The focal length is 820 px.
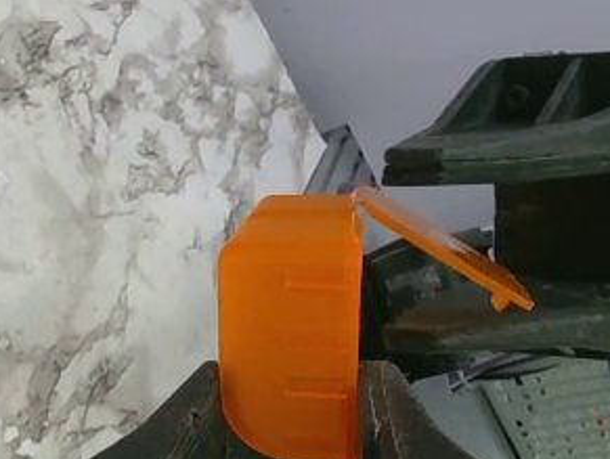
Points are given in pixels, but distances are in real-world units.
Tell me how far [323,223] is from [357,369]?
0.084 feet

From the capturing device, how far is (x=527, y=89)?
0.723 ft

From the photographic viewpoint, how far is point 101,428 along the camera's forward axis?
1.231 ft

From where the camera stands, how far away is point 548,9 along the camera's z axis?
71.8 cm

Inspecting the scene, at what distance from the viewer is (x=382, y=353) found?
53.1cm

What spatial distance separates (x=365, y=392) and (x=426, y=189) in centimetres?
71.8

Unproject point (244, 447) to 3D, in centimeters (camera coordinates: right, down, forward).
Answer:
(-3.5, 12.6, 47.1)

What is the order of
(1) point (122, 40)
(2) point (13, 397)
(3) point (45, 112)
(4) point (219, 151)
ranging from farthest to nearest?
(4) point (219, 151) → (1) point (122, 40) → (3) point (45, 112) → (2) point (13, 397)

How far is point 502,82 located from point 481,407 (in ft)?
2.598

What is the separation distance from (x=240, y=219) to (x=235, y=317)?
0.444m

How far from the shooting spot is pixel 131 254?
0.442 meters

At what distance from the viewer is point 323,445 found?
0.428 feet

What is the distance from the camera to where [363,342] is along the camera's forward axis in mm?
557

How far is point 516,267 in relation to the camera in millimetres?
230

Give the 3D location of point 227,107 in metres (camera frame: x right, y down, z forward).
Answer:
(-0.057, -0.089, 0.615)

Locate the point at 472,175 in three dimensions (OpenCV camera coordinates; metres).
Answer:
(0.033, -0.011, 0.161)

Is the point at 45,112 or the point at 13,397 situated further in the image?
the point at 45,112

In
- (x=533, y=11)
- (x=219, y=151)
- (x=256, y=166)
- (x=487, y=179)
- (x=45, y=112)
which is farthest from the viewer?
(x=533, y=11)

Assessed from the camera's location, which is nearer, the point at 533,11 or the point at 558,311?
the point at 558,311

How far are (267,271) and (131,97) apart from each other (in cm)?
39.0

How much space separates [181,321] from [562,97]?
307 mm

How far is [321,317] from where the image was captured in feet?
0.418

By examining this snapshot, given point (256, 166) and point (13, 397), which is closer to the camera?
point (13, 397)
